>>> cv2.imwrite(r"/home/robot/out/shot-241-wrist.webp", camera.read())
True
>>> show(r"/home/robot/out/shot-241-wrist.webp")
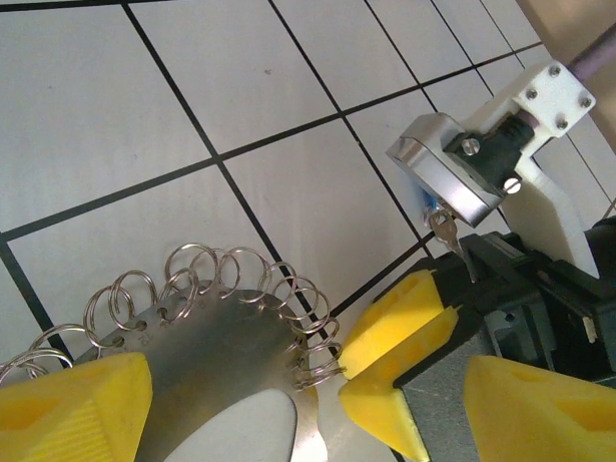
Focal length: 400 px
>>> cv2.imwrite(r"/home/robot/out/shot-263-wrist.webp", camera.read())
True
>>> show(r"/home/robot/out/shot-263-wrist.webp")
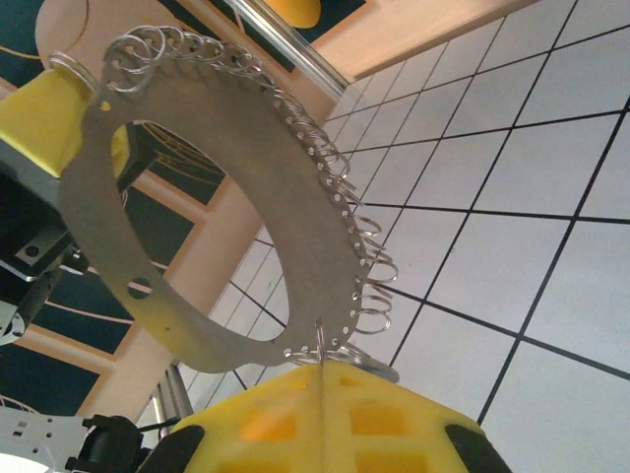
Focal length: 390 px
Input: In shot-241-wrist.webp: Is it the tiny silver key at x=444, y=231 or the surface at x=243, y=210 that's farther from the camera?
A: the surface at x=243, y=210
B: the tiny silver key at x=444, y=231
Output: B
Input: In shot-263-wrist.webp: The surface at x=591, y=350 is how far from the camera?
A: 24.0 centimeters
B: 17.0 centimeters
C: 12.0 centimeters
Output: A
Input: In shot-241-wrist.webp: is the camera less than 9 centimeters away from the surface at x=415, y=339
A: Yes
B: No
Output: B
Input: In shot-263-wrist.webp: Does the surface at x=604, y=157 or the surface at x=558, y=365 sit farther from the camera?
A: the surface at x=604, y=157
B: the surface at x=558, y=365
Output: A
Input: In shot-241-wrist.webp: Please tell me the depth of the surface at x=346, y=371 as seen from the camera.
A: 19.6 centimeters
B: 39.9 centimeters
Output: A
